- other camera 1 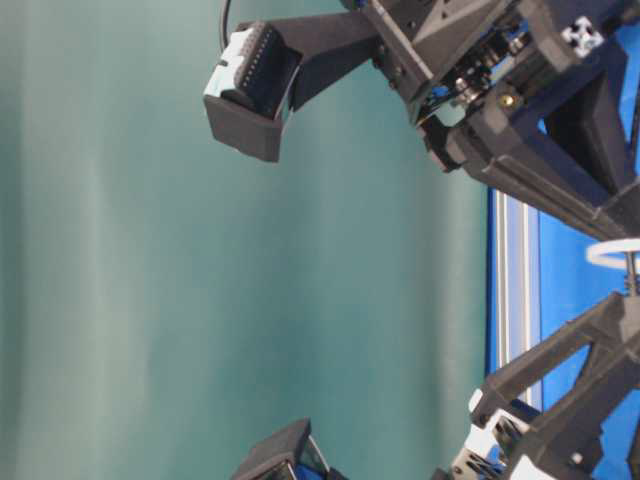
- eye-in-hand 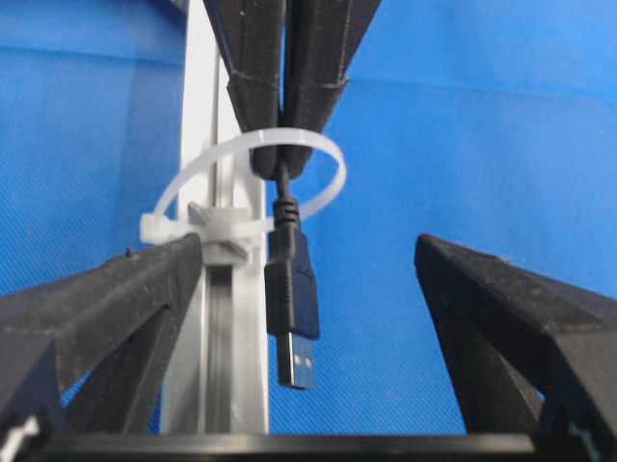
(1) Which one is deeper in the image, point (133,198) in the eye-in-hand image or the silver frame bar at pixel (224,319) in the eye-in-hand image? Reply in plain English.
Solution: Probably point (133,198) in the eye-in-hand image.
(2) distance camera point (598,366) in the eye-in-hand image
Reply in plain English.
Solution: Approximately 0.075 m.
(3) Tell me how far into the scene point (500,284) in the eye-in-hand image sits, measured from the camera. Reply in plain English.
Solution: The depth is 0.105 m.
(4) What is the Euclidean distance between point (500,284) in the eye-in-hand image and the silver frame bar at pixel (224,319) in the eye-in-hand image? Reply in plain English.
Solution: They're about 0.089 m apart.
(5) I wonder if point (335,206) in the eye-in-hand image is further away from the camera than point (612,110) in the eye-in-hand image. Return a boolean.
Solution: False
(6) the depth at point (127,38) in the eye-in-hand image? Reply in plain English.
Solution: Around 0.264 m.
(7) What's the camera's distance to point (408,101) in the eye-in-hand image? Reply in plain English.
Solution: That's 0.270 m.
